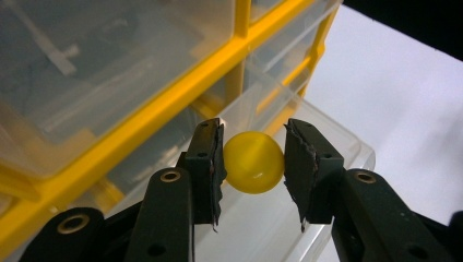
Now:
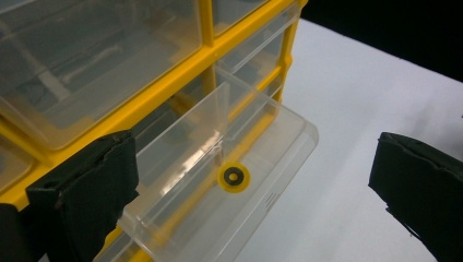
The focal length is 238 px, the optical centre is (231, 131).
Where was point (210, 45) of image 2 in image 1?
[243, 35]
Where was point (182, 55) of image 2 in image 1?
[209, 48]
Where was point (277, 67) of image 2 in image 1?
[307, 57]
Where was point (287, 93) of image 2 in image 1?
[312, 85]
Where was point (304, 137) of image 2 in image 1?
[359, 163]
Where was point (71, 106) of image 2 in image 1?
[63, 123]
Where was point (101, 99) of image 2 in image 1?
[103, 111]
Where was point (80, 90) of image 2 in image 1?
[75, 101]
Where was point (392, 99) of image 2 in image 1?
[425, 97]
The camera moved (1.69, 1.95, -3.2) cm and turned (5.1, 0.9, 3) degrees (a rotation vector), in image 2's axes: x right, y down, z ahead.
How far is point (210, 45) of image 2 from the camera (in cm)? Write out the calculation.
Same point in image 1: (243, 35)
Lens distortion: small
With the camera's turn undone = (243, 35) rotated by (-5.1, -0.9, -3) degrees = (235, 58)
Parallax in x = 235 - 210 = 25 px
Pixels from centre = 235 - 231 = 4 px
Depth = (focal length × move right - pixels from centre × move ahead) / parallax = (238 × 1.69 - 4 × (-3.2)) / 25 = (402.22 - (-12.8)) / 25 = 415.02 / 25 = 16.6 cm
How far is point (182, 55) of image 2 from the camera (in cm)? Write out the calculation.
Same point in image 1: (209, 48)
Lens distortion: small
With the camera's turn undone = (209, 48) rotated by (-5.1, -0.9, -3) degrees = (202, 72)
Parallax in x = 202 - 182 = 20 px
Pixels from centre = 202 - 231 = -29 px
Depth = (focal length × move right - pixels from centre × move ahead) / parallax = (238 × 1.69 - (-29) × (-3.2)) / 20 = (402.22 - 92.8) / 20 = 309.42 / 20 = 15.5 cm
